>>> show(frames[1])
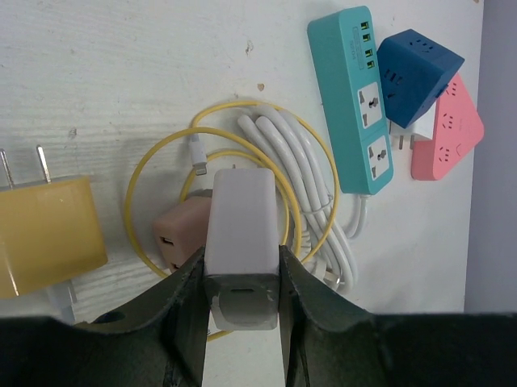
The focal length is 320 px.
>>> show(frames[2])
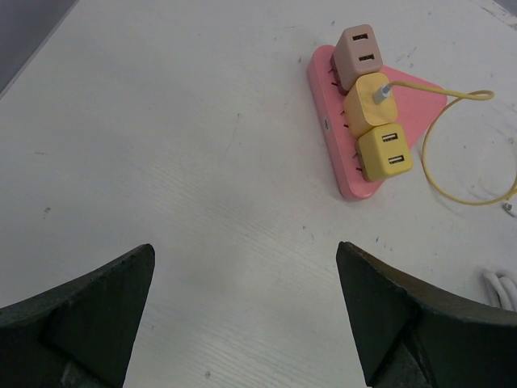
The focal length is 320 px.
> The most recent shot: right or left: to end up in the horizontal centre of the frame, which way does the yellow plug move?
Left
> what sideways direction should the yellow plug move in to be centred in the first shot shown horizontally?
Right
